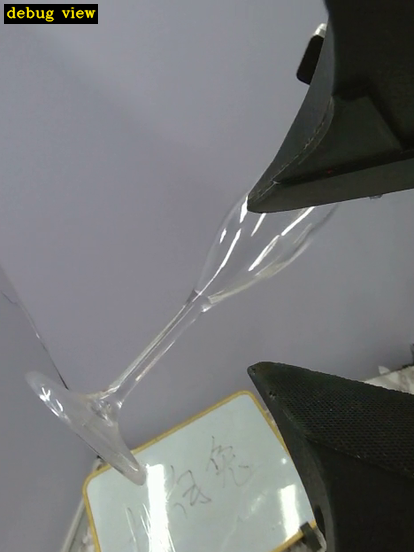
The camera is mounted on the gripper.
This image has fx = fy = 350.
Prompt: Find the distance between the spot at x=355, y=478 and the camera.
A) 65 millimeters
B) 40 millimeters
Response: A) 65 millimeters

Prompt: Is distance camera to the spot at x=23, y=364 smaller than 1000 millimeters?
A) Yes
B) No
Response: A) Yes

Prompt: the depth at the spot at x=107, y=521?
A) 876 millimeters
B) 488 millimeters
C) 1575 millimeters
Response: B) 488 millimeters

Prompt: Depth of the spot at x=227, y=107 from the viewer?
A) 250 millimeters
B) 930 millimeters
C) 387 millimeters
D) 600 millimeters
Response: D) 600 millimeters

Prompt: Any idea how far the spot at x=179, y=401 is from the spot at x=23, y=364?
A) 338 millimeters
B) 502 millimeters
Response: A) 338 millimeters

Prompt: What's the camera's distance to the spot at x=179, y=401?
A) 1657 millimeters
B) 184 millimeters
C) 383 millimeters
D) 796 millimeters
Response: D) 796 millimeters

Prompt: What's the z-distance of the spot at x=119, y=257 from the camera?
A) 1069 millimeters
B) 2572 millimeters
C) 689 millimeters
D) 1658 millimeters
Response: C) 689 millimeters

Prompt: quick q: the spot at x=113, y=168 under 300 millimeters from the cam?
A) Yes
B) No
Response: B) No

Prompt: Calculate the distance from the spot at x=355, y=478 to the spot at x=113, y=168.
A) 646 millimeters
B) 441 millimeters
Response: A) 646 millimeters

